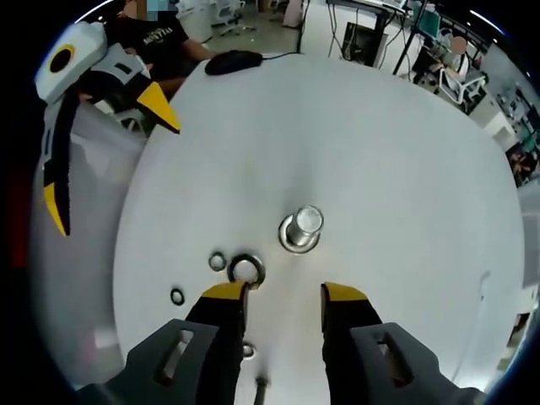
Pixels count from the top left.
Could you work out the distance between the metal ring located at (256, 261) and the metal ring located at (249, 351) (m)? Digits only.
0.093
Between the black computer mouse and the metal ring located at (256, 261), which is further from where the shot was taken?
black computer mouse
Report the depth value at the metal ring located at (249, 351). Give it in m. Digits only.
0.128
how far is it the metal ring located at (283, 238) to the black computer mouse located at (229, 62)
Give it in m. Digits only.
0.309
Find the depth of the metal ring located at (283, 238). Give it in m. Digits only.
0.150
